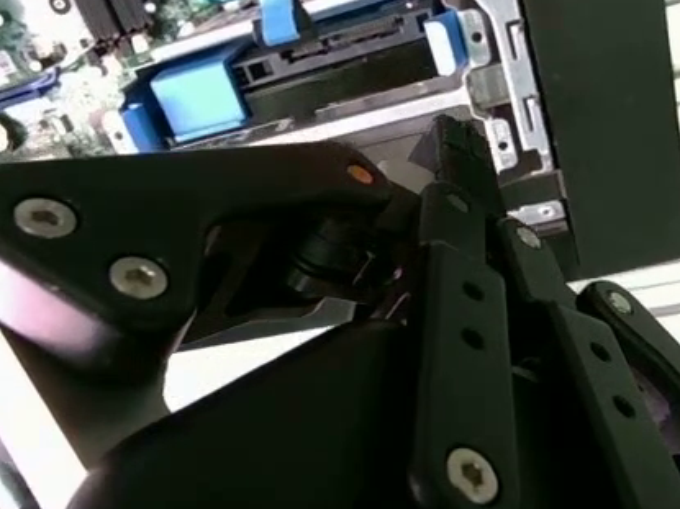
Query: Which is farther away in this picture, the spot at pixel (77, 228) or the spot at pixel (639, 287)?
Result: The spot at pixel (639, 287)
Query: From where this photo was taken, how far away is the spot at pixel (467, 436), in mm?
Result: 70 mm
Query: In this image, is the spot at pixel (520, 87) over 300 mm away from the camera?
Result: No
